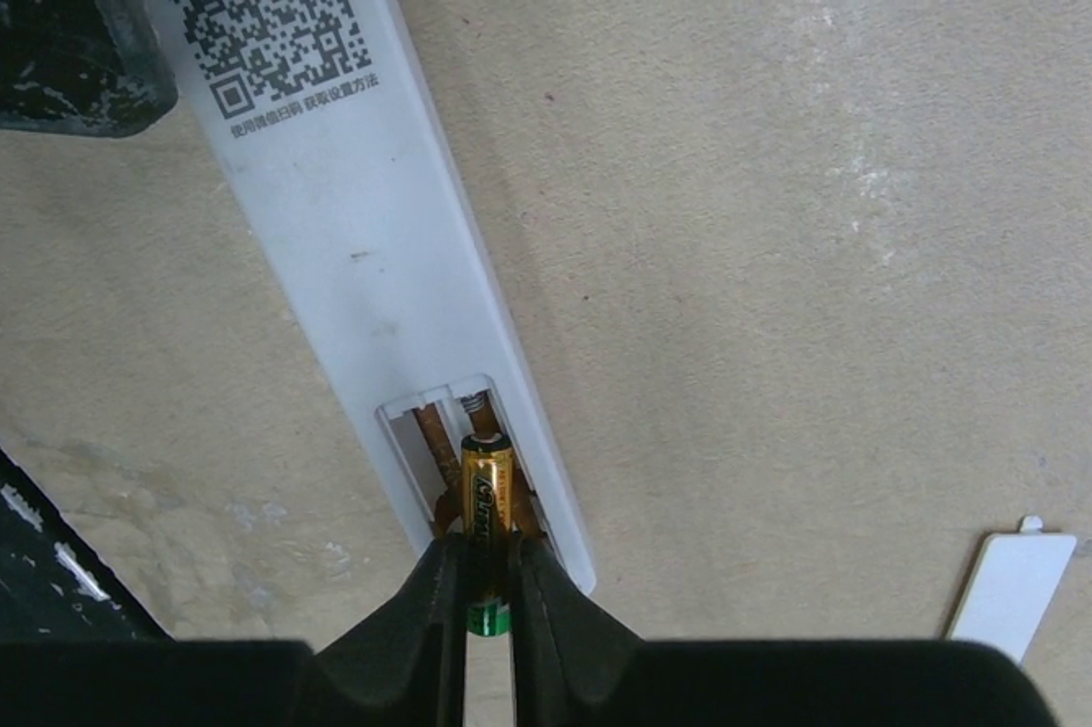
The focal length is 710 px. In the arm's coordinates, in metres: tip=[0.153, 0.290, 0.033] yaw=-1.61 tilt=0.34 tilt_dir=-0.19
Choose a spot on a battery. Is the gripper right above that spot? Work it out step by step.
Battery: pixel (489, 456)
Where the gripper would land: (491, 527)
Error right in the image ≈ -0.001 m
Error up in the image ≈ 0.017 m
Image right, in the arm's axes = (cos(yaw), sin(yaw)) = (cos(-1.61), sin(-1.61)) = (-0.039, -0.999)
Image up, in the arm's axes = (-sin(yaw), cos(yaw)) = (0.999, -0.039)
Move = error right × image right + error up × image up = -0.001 × (-0.039, -0.999) + 0.017 × (0.999, -0.039) = (0.017, 0.000) m
New position = tip + move = (0.153, 0.290) + (0.017, 0.000) = (0.170, 0.290) m
Length of the move = √(0.017² + 0.000²) = 0.017 m
Lined up (within 0.02 m)? 0.017 < 0.02, so yes
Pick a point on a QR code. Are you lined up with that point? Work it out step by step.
QR code: pixel (277, 44)
Where the gripper would land: (491, 527)
Error right in the image ≈ -0.032 m
Error up in the image ≈ 0.091 m
Image right, in the arm's axes = (cos(yaw), sin(yaw)) = (cos(-1.61), sin(-1.61)) = (-0.039, -0.999)
Image up, in the arm's axes = (-sin(yaw), cos(yaw)) = (0.999, -0.039)
Move = error right × image right + error up × image up = -0.032 × (-0.039, -0.999) + 0.091 × (0.999, -0.039) = (0.092, 0.028) m
New position = tip + move = (0.153, 0.290) + (0.092, 0.028) = (0.245, 0.318) m
Length of the move = √(0.092² + 0.028²) = 0.096 m
Lined up (within 0.02 m)? 0.096 ≥ 0.02, so no
